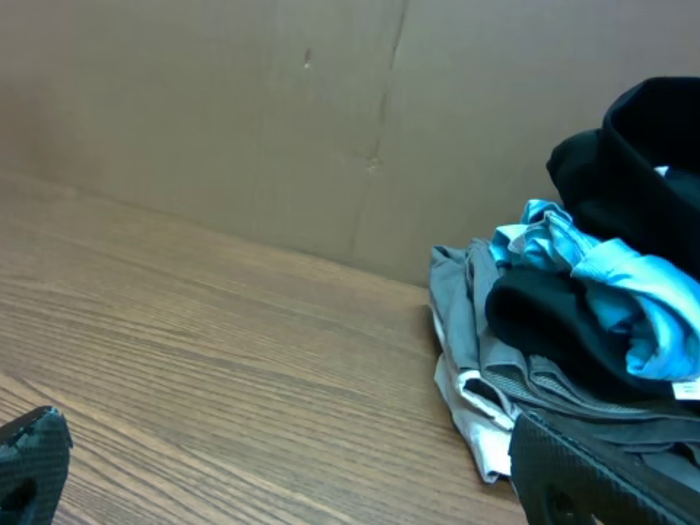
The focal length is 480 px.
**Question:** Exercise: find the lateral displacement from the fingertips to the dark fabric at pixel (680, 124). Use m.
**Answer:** Right: 0.277 m

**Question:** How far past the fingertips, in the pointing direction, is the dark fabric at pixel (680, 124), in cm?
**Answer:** Roughly 27.4 cm

